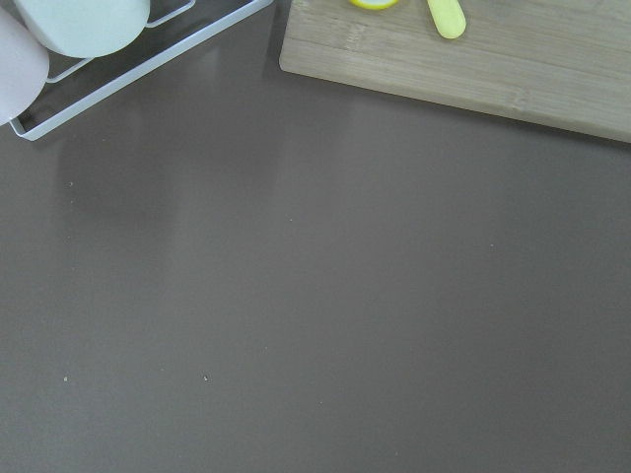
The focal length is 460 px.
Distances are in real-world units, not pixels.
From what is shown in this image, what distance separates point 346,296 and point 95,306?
19.7 centimetres

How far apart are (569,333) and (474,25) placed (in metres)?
0.25

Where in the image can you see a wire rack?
[128,70]

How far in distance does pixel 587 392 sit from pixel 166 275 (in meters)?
0.34

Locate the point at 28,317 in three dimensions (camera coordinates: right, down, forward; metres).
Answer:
(-0.226, 0.062, 0.359)

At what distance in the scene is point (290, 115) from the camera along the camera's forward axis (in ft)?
1.19

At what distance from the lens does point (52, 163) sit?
0.36m

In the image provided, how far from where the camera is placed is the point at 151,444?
14.07 inches

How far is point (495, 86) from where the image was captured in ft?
1.16

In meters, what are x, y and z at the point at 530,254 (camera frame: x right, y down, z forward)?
(0.170, 0.012, 0.362)

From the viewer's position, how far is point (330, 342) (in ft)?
1.18

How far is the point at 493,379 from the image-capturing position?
36.0cm

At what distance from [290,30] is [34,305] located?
29.4 cm

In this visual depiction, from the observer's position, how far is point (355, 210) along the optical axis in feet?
1.19

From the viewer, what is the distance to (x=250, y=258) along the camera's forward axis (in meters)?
0.36
